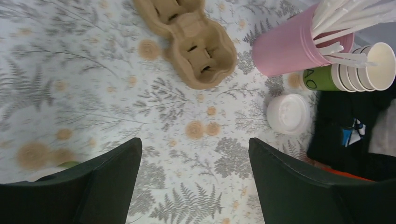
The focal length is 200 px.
Looking at the loose lid near (288, 113), how wide is it (mm)? ~107 millimetres.
Can you tell how far the pink cup near (291, 44) is from the camera (mm)? ~355 millimetres.
